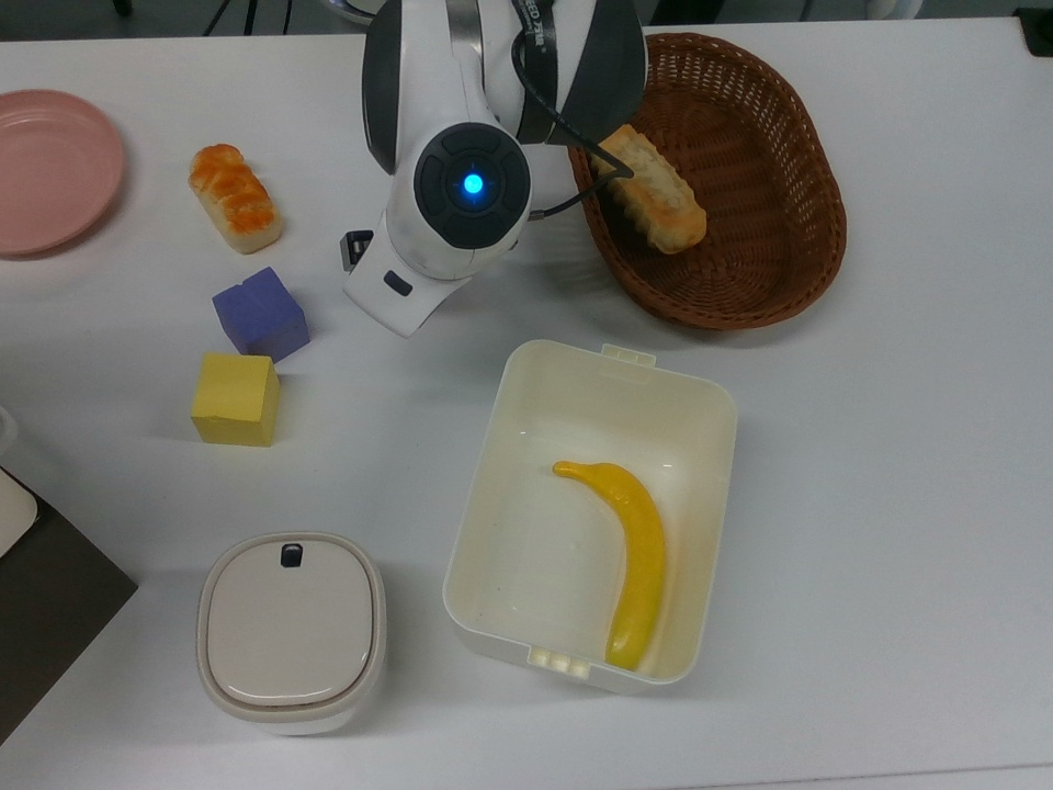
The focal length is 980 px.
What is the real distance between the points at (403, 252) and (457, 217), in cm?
11.9
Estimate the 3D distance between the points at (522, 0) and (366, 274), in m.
0.215
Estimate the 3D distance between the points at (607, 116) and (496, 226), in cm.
11.5
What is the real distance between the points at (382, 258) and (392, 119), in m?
0.124
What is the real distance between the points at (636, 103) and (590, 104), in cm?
4.0
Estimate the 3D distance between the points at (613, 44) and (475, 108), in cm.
10.3
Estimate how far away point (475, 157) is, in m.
0.560
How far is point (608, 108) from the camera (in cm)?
61.5
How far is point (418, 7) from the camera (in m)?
0.593
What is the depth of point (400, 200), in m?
0.577
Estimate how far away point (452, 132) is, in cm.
55.8
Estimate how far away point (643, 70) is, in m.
0.619
